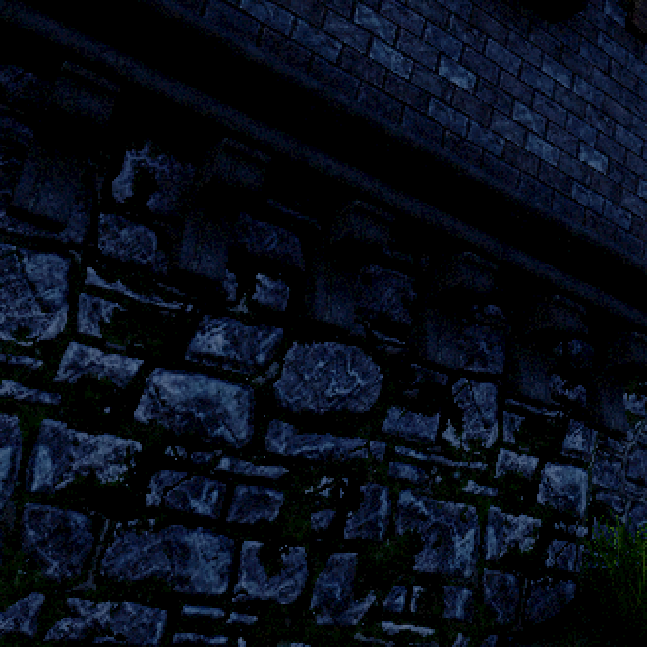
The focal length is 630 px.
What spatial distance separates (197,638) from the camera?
3.91 m

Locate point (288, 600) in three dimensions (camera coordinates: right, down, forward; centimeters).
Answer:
(-27, 177, 427)

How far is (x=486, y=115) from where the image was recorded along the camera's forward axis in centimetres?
467

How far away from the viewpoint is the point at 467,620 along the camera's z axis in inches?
203

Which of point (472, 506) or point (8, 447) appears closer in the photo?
point (8, 447)

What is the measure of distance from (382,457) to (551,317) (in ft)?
5.75

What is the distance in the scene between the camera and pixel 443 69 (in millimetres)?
4436

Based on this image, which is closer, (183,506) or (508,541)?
(183,506)

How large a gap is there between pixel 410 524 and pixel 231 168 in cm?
288

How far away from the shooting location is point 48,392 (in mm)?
3373

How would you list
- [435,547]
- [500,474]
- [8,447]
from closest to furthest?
1. [8,447]
2. [435,547]
3. [500,474]

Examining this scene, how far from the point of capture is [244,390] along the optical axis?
409cm

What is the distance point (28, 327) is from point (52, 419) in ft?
1.76

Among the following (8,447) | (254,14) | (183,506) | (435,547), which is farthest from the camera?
(435,547)

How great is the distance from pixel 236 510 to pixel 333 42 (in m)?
3.02

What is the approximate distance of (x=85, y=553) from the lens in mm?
3510

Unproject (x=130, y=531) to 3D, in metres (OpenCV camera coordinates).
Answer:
(-1.15, 1.21, 3.66)

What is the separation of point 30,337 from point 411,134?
2.71 metres

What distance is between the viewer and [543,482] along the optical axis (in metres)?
5.68

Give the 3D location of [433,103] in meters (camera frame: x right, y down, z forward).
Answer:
(0.72, -1.52, 4.38)

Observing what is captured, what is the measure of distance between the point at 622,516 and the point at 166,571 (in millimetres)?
9132

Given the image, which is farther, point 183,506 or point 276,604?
point 276,604

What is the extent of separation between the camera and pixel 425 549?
4944 millimetres
